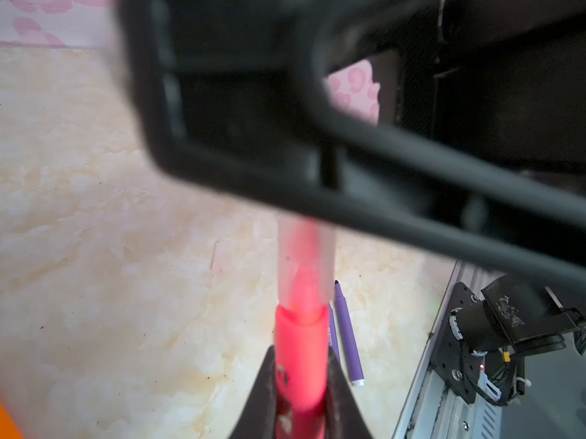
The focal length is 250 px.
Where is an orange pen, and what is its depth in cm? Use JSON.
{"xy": [309, 371], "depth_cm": 6.6}
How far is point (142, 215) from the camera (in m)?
0.30
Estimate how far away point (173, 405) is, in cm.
21.8
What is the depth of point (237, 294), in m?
0.30
